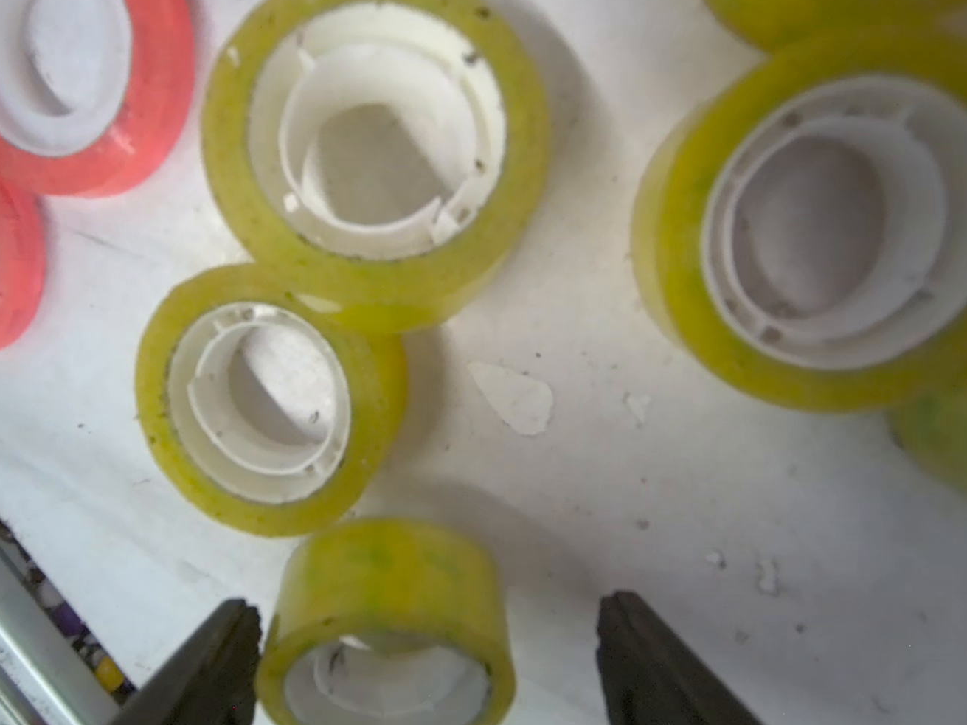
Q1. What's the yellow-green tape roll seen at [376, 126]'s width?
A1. 4.9 centimeters.

